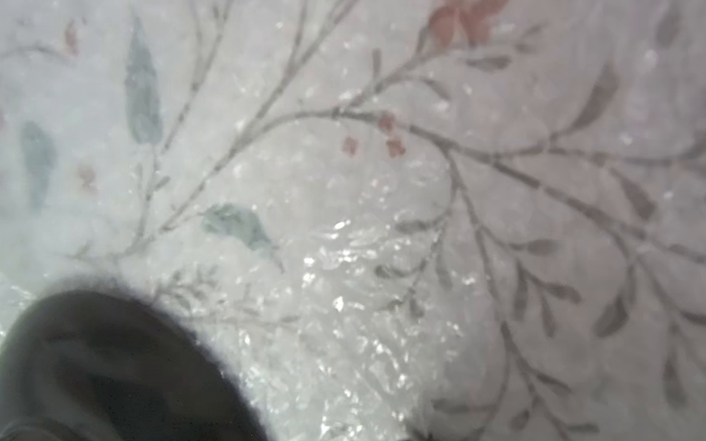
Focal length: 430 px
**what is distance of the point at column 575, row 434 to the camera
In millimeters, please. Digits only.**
76

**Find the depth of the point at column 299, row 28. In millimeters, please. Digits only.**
95

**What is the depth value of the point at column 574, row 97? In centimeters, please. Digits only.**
6.7

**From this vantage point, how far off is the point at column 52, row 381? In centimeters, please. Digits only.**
14.9

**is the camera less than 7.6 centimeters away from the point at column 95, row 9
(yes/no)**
No.

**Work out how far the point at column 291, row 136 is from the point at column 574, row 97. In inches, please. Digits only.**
2.4

